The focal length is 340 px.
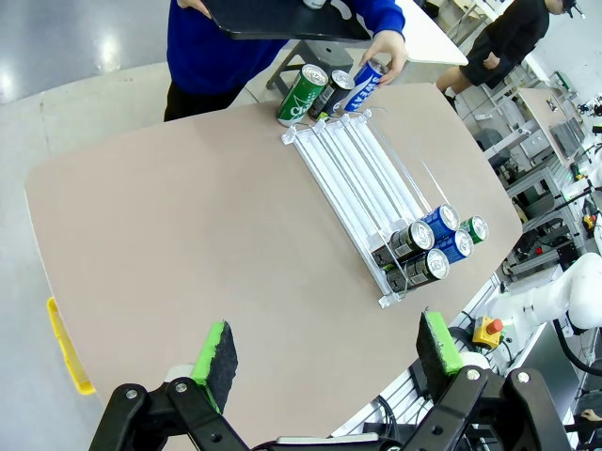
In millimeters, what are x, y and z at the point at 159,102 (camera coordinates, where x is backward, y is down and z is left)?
(-1597, -667, 740)

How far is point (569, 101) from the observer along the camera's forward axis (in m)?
2.588

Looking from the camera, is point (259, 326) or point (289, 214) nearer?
point (259, 326)

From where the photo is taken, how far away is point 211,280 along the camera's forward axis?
1.619 feet

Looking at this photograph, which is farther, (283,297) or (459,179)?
(459,179)

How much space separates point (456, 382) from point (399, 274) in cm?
51.7

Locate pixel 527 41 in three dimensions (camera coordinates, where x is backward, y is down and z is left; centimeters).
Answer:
(-150.4, -114.3, -137.5)

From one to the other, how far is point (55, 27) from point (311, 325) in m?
2.314

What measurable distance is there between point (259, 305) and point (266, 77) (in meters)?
1.864

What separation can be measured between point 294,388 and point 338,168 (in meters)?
0.422

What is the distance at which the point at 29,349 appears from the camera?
926mm

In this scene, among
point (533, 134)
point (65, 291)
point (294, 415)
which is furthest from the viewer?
point (533, 134)

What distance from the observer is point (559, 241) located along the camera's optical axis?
2142mm

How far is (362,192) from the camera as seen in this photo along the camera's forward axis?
68.0 cm

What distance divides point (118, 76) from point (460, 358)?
198.8cm

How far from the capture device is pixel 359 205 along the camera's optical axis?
66.4 centimetres

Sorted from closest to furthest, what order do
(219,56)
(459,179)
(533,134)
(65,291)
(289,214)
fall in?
(65,291) < (289,214) < (219,56) < (459,179) < (533,134)

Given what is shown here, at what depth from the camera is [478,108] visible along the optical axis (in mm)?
3184

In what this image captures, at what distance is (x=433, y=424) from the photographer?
0.238 ft

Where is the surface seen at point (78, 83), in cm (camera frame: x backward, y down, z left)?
(-141.8, -78.1, 118.0)

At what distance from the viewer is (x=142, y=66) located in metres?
1.635

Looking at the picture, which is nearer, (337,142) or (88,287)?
(88,287)

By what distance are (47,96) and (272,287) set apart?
1673 millimetres
